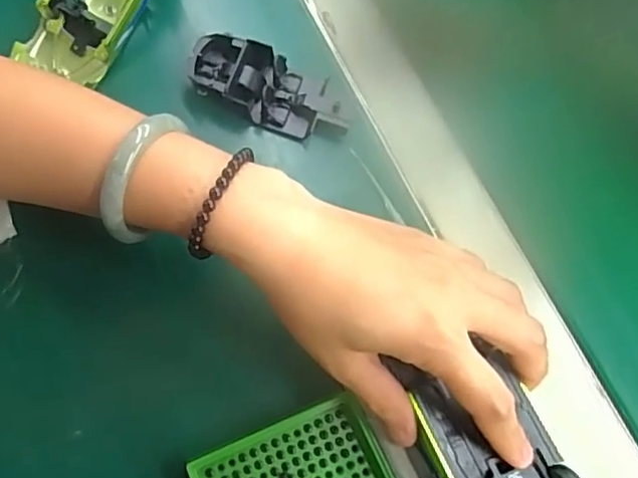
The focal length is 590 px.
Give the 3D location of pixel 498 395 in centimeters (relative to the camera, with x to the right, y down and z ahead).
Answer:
(6.9, 6.2, 25.3)

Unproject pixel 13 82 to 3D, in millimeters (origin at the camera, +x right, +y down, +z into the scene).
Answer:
(-146, -75, 259)

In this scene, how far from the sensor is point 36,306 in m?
0.305

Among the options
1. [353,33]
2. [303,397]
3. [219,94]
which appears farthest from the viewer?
[353,33]

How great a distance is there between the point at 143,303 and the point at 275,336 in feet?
0.247

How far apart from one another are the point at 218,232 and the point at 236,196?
0.057ft

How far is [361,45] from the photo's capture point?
46.2 cm

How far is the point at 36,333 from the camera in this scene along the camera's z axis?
0.989 feet

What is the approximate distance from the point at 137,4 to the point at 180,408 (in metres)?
0.233

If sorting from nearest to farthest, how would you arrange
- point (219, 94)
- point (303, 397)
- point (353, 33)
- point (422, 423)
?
point (422, 423)
point (303, 397)
point (219, 94)
point (353, 33)

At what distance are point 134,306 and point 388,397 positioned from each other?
0.463 ft

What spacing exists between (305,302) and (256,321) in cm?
7.6

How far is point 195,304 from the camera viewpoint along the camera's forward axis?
316 mm

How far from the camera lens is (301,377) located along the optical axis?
310 mm

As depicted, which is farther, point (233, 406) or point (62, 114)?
point (233, 406)

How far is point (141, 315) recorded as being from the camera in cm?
31.2

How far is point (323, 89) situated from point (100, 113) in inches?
5.89

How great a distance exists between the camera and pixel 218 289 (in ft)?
1.043

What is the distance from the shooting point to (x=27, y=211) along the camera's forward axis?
313 millimetres

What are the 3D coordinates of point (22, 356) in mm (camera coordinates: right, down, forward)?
(-160, 64, 296)

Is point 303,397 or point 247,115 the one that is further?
point 247,115

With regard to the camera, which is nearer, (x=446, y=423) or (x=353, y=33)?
(x=446, y=423)

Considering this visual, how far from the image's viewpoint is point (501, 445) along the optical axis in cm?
26.7
